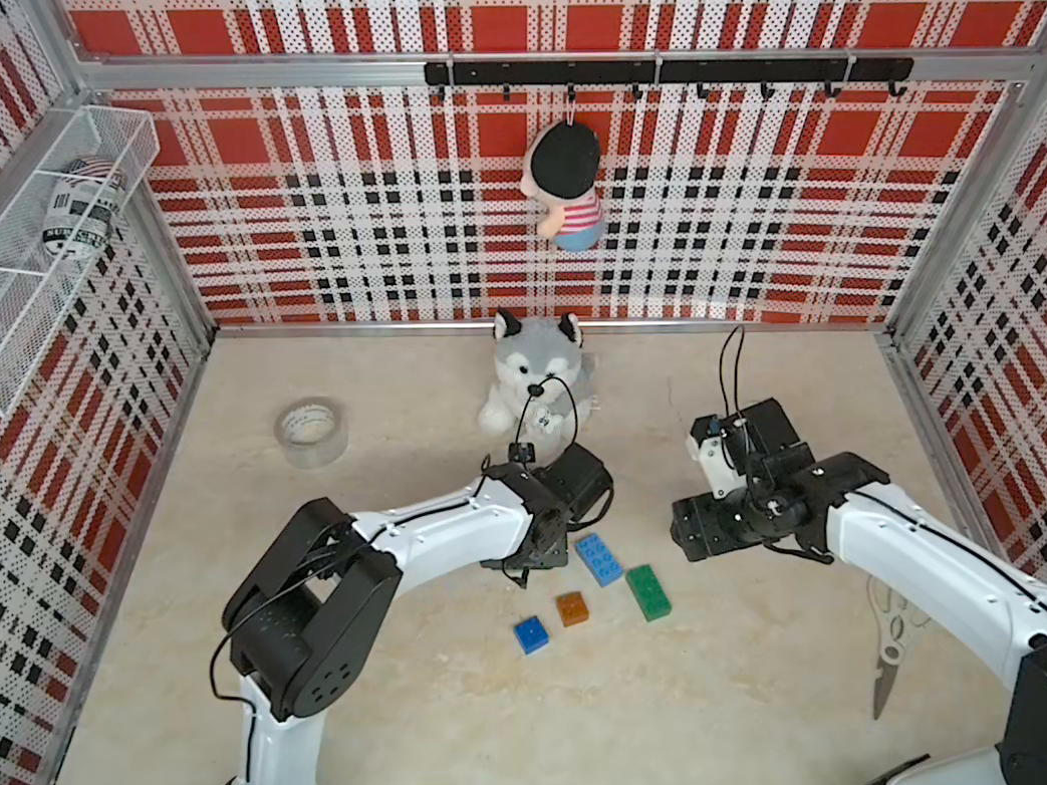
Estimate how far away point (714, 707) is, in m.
0.859
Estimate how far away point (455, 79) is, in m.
0.902
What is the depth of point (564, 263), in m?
1.210
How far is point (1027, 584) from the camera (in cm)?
48.9
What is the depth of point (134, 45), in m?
0.904
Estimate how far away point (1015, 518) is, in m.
1.002
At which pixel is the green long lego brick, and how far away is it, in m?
(644, 582), 0.939 m
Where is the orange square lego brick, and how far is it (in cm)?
(571, 608), 91.0 cm
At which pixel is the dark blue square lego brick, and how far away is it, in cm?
(532, 634), 88.5 cm
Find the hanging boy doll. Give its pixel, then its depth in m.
(561, 170), 0.949 m
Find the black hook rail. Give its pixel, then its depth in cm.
(569, 72), 90.0 cm
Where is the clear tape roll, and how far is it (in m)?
(314, 434), 1.093 m
